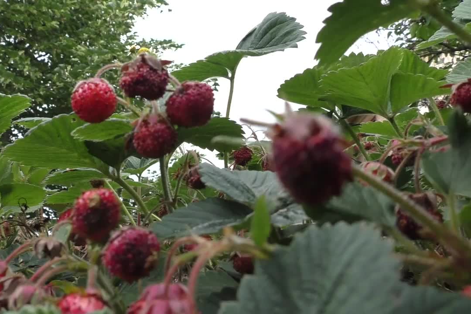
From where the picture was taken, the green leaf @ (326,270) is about 111 mm away.
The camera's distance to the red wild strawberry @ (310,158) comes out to 102 mm.
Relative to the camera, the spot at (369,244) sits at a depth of 110 mm.
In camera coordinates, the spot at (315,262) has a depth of 113 mm.
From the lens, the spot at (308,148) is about 102 mm away.
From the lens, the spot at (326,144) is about 102 mm away.
